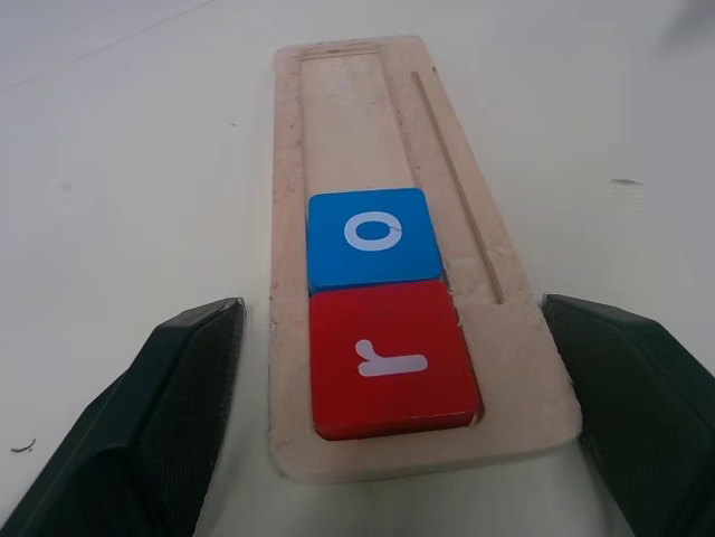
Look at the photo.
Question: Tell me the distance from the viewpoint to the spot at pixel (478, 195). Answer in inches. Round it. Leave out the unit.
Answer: 5

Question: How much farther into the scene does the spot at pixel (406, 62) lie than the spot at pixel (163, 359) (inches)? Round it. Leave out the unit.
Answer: 4

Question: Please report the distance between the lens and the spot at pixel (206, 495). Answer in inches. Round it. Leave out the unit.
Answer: 3

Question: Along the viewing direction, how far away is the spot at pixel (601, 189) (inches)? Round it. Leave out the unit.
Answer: 5

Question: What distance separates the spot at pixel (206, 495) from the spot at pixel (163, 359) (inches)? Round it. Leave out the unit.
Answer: 1

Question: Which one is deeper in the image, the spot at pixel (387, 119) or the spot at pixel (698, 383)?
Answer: spot at pixel (387, 119)

